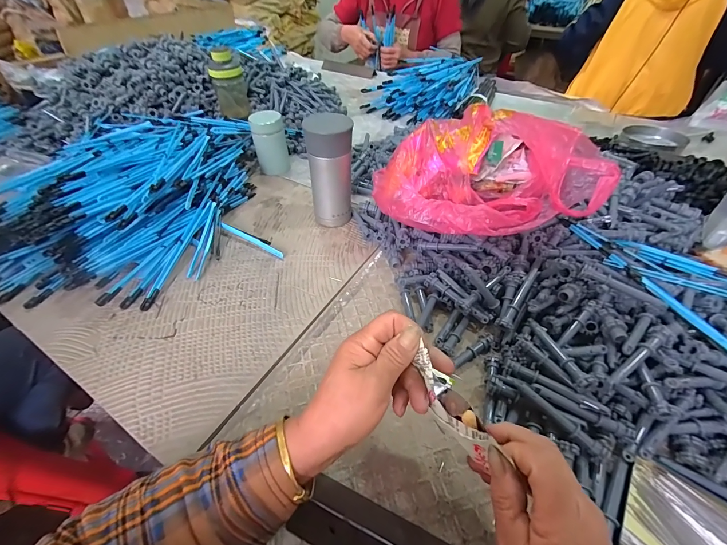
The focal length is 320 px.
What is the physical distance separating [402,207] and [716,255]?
43.4cm

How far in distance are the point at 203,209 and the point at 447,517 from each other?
0.528 m

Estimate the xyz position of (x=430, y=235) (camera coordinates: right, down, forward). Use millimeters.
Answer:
(104, -57, 500)

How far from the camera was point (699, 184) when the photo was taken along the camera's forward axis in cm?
57.2

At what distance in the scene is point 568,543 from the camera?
0.579 feet

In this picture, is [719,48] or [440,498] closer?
[440,498]

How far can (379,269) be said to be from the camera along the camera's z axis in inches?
19.97

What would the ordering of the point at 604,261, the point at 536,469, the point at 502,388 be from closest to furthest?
the point at 536,469 < the point at 502,388 < the point at 604,261

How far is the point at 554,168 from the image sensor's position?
15.72 inches

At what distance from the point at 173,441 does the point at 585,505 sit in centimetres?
35.2

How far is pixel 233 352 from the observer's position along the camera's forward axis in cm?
39.7

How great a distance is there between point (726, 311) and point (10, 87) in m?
1.513

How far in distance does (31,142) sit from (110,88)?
20.8 centimetres

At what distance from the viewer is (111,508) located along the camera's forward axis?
23.5 cm

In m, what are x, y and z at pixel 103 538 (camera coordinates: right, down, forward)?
(-0.176, 0.180, 0.218)

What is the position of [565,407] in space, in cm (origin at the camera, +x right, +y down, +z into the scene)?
(20.4, 13.6, 32.5)

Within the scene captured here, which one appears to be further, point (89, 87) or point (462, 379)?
point (89, 87)

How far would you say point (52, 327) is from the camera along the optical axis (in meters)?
0.422

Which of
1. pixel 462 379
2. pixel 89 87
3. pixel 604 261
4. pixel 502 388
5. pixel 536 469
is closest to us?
pixel 536 469

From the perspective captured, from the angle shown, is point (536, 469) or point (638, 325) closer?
point (536, 469)

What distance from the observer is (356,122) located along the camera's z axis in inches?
34.78

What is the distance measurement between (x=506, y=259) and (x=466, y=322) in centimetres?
10.2

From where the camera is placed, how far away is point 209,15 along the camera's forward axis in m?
1.292
